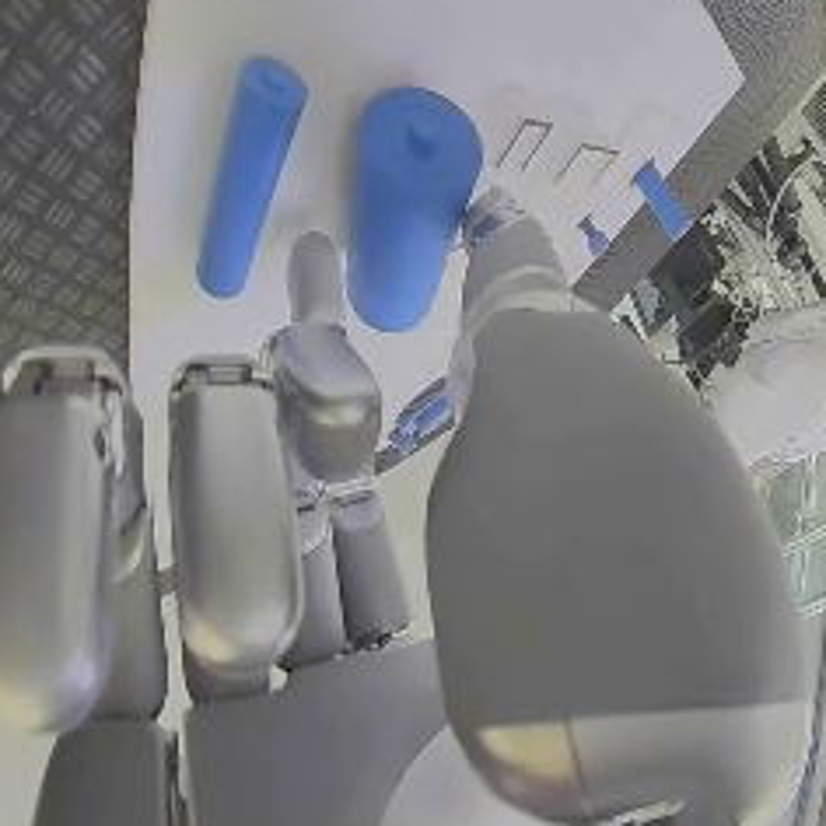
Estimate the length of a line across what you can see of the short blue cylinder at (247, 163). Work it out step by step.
Actual size ~ 4.9 cm
Endpoints: (205, 288), (281, 63)
Size in the image = sqrt((281 - 205)**2 + (288 - 63)**2) = 237 px
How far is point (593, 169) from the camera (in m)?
0.20
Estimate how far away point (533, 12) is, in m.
0.13
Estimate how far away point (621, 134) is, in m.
0.23
